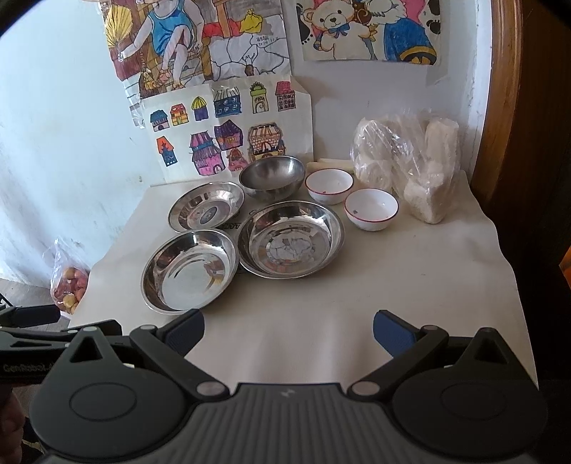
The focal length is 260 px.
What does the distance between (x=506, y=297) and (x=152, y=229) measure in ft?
2.13

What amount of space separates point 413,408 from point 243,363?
11.15 inches

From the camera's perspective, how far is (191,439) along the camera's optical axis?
0.125 ft

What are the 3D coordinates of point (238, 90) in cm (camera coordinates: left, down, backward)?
(9.9, -30.6, -44.3)

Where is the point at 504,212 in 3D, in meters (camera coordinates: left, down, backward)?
(-0.437, -0.072, -0.402)

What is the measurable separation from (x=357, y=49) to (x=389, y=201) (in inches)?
11.16

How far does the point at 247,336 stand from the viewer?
321mm

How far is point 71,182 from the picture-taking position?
62.4 centimetres

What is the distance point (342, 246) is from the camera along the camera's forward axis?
365 mm

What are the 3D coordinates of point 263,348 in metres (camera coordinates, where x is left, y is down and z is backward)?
(0.031, 0.122, -0.307)

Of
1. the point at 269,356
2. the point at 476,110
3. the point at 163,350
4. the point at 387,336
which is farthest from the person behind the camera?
the point at 476,110

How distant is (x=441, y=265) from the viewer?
0.34 metres

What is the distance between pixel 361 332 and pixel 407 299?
0.08m

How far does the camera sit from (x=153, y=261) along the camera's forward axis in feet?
1.30

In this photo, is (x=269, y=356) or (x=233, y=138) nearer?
(x=269, y=356)

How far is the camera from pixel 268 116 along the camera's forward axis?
483 mm

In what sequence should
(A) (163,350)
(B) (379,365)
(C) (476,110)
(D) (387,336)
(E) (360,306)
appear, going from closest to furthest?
(A) (163,350), (D) (387,336), (B) (379,365), (E) (360,306), (C) (476,110)

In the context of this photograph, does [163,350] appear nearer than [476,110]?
Yes

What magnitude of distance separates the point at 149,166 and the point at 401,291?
627 millimetres

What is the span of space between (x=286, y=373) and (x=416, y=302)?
0.619 feet

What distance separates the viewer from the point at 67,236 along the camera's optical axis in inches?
32.66

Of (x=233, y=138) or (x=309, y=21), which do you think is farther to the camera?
(x=233, y=138)

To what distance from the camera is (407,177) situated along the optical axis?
1.286 ft
